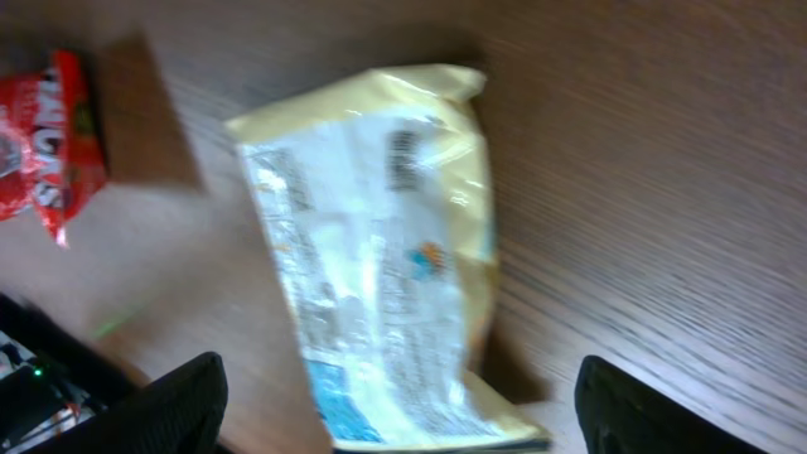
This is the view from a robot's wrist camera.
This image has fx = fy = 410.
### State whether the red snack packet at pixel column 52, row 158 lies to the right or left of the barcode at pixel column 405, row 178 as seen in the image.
Left.

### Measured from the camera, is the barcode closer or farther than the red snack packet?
Closer.

